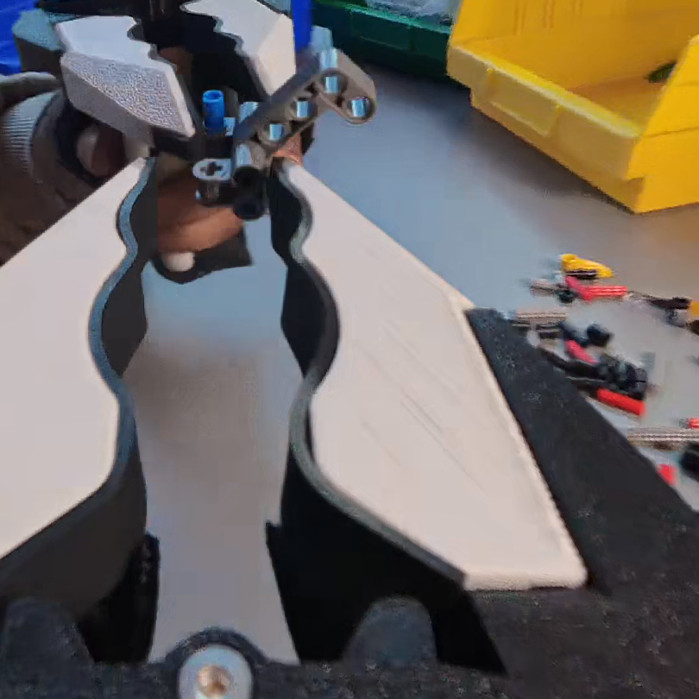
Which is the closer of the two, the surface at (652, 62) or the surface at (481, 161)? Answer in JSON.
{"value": "surface at (481, 161)"}
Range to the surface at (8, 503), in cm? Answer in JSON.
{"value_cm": 6.7}
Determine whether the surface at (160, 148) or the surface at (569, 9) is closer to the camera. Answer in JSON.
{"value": "surface at (160, 148)"}
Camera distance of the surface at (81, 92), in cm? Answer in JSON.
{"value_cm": 17.1}
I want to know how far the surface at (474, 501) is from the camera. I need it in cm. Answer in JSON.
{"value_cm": 7.6}
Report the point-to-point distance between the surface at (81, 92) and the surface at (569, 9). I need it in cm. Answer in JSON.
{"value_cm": 46.6}
